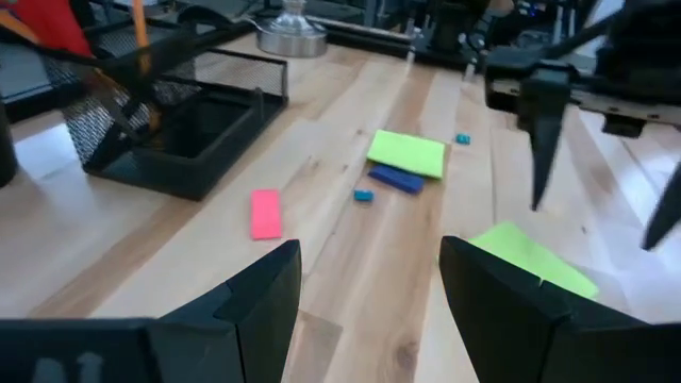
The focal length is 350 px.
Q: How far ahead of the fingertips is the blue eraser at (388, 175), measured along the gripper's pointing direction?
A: 206 millimetres
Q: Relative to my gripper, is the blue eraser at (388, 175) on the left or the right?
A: Right
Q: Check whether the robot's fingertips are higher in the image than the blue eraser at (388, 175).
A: No
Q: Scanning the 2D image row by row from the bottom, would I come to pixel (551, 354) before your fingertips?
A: Yes
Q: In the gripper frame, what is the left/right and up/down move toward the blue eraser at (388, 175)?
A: 31 millimetres to the right, 35 millimetres down
